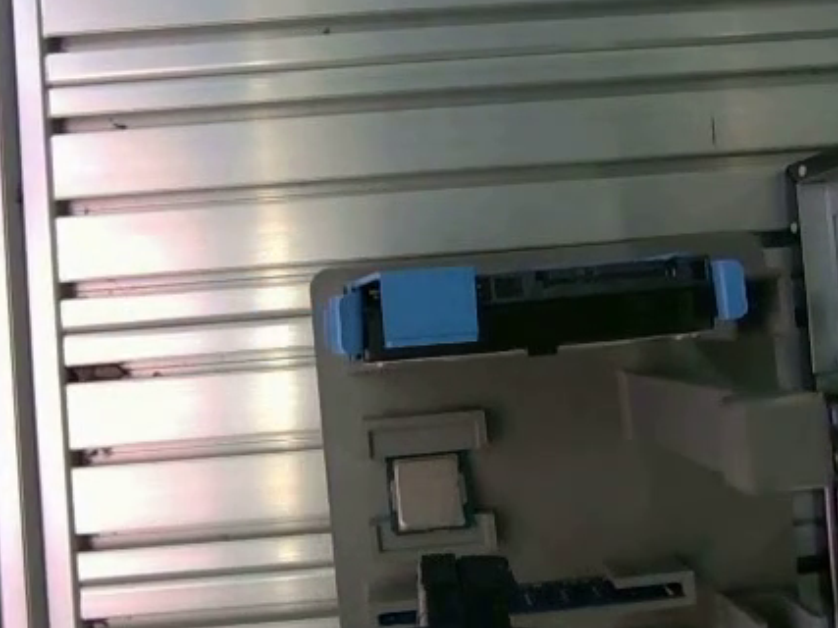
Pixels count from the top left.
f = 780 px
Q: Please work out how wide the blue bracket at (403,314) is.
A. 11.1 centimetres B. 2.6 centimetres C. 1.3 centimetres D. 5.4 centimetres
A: B.
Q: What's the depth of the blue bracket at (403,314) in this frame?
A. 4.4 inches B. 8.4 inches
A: B.
